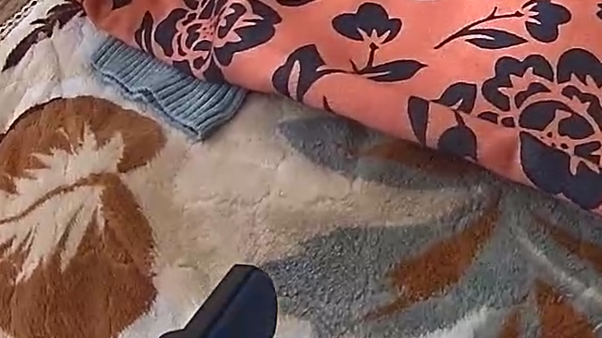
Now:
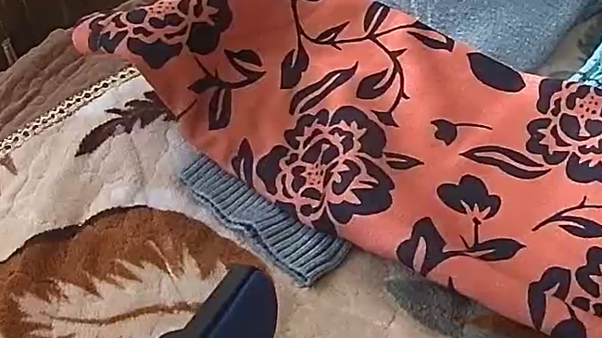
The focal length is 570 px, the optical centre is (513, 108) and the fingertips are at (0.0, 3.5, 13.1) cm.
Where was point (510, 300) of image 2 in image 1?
[391, 113]
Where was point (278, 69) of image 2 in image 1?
out of view
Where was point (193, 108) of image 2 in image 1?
out of view
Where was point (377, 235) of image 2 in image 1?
[257, 68]
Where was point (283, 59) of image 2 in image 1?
out of view
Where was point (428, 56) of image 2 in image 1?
out of view
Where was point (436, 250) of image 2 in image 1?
[311, 70]
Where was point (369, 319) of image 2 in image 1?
[257, 163]
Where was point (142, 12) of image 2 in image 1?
out of view
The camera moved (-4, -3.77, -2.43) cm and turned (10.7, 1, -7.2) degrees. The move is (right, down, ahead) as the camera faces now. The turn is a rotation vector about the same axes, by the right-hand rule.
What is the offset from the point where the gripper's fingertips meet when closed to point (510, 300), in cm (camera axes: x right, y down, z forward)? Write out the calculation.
Match in image 1: (391, 113)
Lens distortion: small
Without the rotation = (391, 113) rotated by (-10.7, -1, 7.2) degrees = (372, 204)
Parallax in x = 372 - 510 = -138 px
Pixels from centre = 372 - 513 = -141 px
Depth = (focal length * move right - pixels from centre * move ahead) / parallax = (570 * (-4) - (-141) * (-2.43)) / (-138) = (-2280 - 342.63) / (-138) = -2622.63 / (-138) = 19.0 cm
Right of the camera: about -0.1 cm
Down from the camera: about 6.7 cm
Offset = (right, down, depth) - fingertips = (-0.1, 6.7, 19.0) - (0.0, 3.5, 13.1) = (-0.1, 3.2, 5.9) cm
Between the fingers? no
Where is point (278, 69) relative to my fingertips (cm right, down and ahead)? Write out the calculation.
Match in image 1: out of view, so can't triangulate
Depth by eye: about 26.6 cm
Right of the camera: about -11.7 cm
Down from the camera: about -1.9 cm
Offset = (right, down, depth) - fingertips = (-11.7, -1.9, 26.6) - (0.0, 3.5, 13.1) = (-11.7, -5.4, 13.5) cm
Between the fingers? no
